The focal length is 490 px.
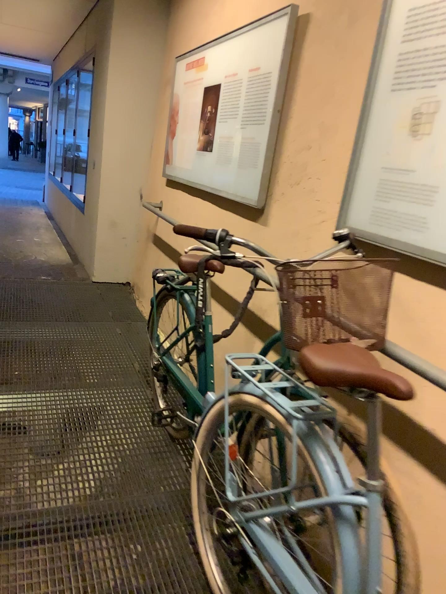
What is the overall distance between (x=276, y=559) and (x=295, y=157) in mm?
1570

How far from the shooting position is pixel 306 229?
80.4 inches

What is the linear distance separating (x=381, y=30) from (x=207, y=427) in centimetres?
143

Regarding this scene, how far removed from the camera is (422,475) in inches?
54.4

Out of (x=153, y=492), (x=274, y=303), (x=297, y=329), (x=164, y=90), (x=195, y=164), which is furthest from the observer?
(x=164, y=90)

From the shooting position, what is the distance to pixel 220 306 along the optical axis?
8.71 ft

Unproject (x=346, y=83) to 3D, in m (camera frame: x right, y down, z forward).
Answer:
(0.46, -0.77, 1.84)

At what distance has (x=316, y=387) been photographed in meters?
1.50

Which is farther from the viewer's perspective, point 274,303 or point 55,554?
point 274,303

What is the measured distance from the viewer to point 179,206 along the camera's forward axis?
12.2ft

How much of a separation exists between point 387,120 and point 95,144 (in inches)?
144

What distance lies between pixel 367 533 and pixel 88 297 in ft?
11.7

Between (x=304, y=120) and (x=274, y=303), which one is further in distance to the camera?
(x=274, y=303)

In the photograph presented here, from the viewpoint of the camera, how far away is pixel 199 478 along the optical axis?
5.28 ft

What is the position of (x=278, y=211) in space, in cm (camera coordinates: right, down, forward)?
(26, -37, 227)

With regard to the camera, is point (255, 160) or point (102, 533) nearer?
point (102, 533)

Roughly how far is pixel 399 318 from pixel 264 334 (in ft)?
2.89

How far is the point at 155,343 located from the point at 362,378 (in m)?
1.43

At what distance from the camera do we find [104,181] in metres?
4.56

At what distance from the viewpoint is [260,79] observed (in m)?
2.45

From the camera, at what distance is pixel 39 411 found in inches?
94.1

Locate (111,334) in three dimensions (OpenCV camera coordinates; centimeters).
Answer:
(-79, 31, 350)

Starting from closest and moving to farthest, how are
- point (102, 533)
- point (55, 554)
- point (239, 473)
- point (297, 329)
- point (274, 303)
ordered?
point (297, 329), point (239, 473), point (55, 554), point (102, 533), point (274, 303)
